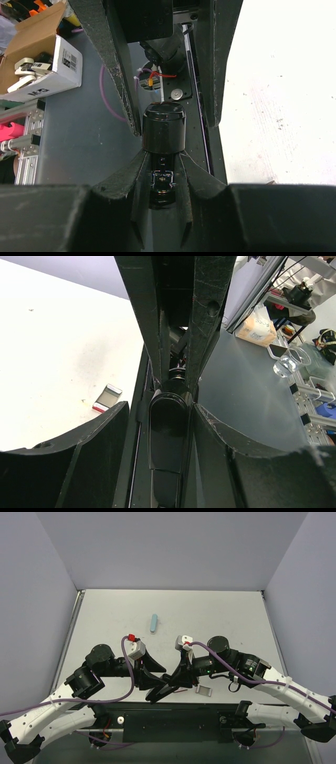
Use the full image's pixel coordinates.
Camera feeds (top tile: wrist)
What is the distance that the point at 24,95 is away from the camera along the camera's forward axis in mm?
639

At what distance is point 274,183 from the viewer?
1.198 ft

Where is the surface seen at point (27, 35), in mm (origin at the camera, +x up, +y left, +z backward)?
(293, 457, -669)

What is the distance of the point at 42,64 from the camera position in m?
0.63

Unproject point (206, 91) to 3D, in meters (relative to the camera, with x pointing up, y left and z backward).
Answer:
(0.022, -0.026, -0.136)

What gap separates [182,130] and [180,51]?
40.4 centimetres

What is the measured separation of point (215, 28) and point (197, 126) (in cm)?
35.8

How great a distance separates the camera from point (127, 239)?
4.8cm

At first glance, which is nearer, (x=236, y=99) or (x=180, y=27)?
(x=180, y=27)

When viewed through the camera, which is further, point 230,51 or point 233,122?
point 230,51

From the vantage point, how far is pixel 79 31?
701 mm

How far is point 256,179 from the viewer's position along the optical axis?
0.38 metres

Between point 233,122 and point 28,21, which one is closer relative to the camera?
point 233,122

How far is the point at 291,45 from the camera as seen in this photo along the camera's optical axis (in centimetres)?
43.6

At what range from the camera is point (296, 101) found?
1.306 feet

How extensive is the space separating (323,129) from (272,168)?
11.2 centimetres

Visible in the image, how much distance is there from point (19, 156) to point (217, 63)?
2.480ft
